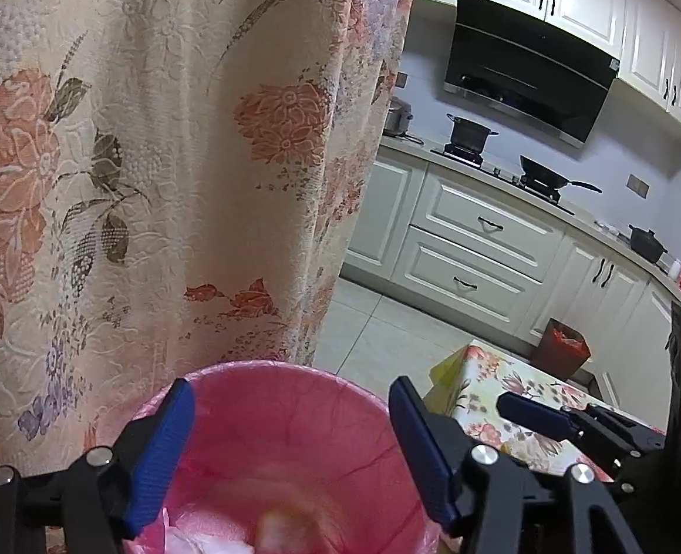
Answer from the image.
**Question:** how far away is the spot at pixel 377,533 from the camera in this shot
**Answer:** 10.8 inches

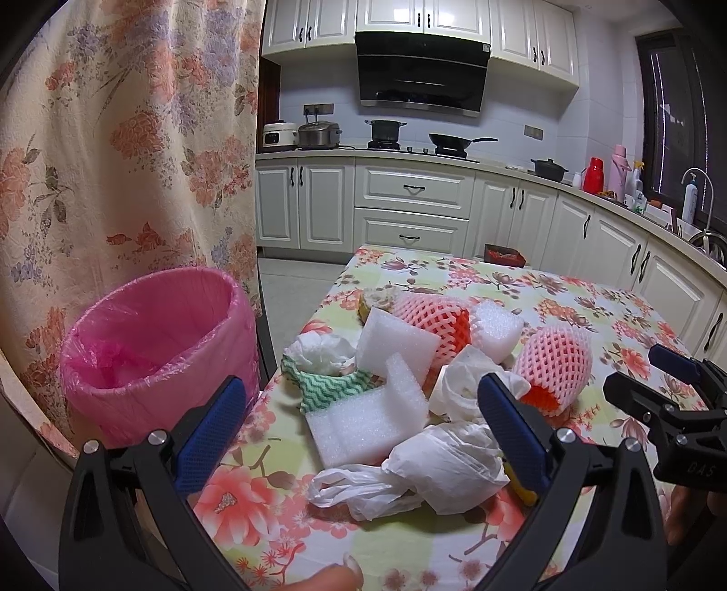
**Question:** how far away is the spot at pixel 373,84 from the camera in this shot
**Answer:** 63.3 inches

